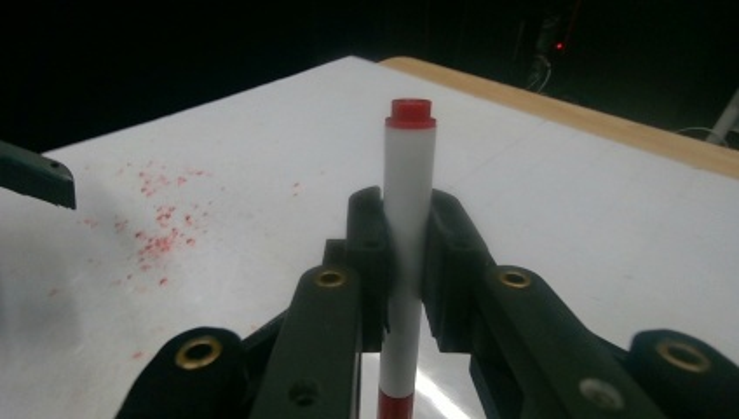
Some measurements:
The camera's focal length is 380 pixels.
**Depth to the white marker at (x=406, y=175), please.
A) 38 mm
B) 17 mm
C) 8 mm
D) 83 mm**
D

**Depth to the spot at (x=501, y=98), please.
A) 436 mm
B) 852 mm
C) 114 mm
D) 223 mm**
A

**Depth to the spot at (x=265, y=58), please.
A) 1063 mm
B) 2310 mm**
A

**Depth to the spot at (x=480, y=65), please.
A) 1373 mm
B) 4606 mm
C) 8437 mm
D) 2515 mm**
A

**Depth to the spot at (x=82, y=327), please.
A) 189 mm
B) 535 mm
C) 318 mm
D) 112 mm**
A

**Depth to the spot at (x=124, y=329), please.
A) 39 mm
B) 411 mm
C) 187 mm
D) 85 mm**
C

